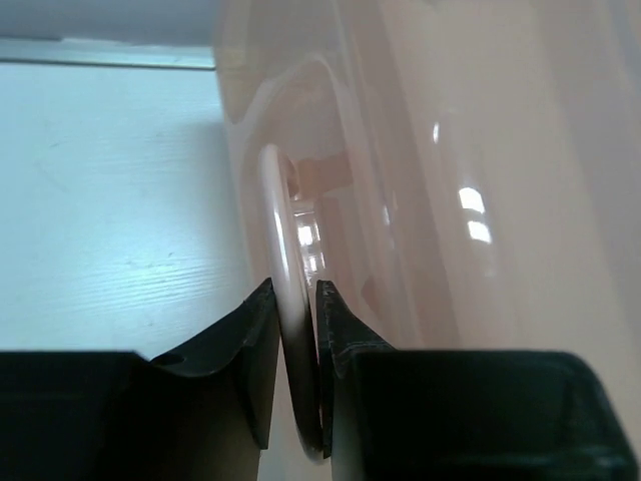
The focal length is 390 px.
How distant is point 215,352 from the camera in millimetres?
80

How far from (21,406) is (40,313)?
37.3 cm

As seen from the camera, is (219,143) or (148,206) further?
(219,143)

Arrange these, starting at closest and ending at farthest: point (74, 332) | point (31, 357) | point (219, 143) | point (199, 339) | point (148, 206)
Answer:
point (31, 357) < point (199, 339) < point (74, 332) < point (148, 206) < point (219, 143)

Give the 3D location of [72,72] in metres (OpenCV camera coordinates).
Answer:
(-0.235, -0.168, 0.380)

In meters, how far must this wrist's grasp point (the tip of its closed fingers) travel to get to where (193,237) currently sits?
0.263

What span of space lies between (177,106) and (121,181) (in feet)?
0.323

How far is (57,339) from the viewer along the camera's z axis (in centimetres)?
33.5

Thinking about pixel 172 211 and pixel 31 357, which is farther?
pixel 172 211

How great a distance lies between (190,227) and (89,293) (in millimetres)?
106

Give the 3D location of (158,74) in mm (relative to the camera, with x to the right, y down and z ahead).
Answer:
(-160, -176, 406)

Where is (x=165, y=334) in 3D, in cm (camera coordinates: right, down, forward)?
(-13.6, 8.3, 36.2)

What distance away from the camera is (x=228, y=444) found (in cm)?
6.8

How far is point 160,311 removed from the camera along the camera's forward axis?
14.35 inches

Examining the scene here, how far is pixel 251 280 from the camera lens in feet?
1.288

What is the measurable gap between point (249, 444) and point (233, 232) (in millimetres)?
326

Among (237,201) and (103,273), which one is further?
(237,201)

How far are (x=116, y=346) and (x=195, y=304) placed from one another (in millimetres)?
76

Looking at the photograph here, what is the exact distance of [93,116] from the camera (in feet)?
1.240

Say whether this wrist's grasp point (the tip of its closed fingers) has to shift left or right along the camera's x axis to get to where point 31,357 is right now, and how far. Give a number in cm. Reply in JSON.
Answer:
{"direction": "left", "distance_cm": 1.9}

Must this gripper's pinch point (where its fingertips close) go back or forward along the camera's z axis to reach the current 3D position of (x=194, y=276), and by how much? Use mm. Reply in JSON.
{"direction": "forward", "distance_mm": 231}

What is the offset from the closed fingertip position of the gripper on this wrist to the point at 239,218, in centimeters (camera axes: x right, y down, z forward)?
(-6.9, -4.3, 25.4)

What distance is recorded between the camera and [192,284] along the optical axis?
0.378 meters

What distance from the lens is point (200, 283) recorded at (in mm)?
381

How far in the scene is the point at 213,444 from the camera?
0.063m

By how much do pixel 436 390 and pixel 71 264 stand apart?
389 mm

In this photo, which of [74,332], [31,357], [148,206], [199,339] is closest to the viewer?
[31,357]
